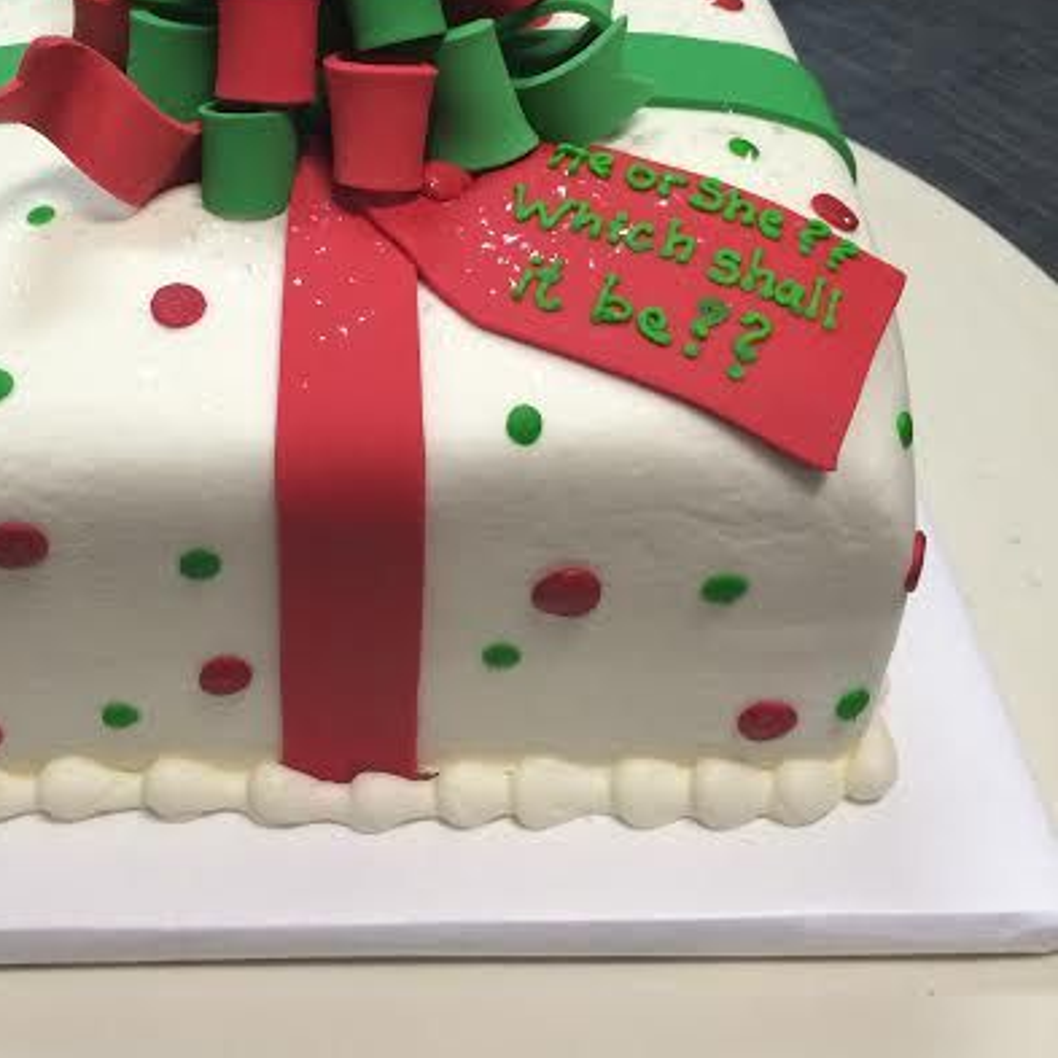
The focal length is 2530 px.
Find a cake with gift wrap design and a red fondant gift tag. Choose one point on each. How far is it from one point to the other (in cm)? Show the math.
Cake with gift wrap design: at (340, 356), depth ≈ 52.1 cm
Red fondant gift tag: at (663, 286), depth ≈ 53.4 cm
Difference across the image ≈ 6.9 cm
Depth difference = 53.4 − 52.1 = 1.3 cm
Distance = √(difference across the image² + depth difference²) = √(6.9² + 1.3²) = 7.0 cm
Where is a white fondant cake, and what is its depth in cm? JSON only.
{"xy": [154, 523], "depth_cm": 52.1}
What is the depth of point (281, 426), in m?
0.513
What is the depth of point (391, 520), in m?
0.517
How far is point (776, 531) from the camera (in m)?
0.524
